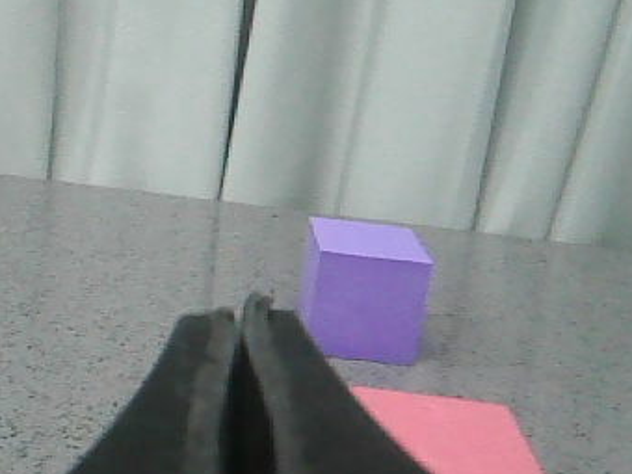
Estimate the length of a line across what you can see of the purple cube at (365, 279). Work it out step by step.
Physical size: about 7.7 cm
Opposite edges: (356, 357), (373, 224)
Apparent size = sqrt((373 - 356)^2 + (357 - 224)^2) = 134 px
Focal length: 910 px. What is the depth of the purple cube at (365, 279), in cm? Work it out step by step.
Distance from the camera = focal length * physical size / apparent size = 910 * 7.7 / 134 = 52.3 cm
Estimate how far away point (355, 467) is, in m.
0.080
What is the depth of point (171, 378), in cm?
10.0
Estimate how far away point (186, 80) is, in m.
0.737
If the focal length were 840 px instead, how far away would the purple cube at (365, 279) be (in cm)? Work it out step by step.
Distance from the camera = focal length * physical size / apparent size = 840 * 7.7 / 134 = 48.3 cm
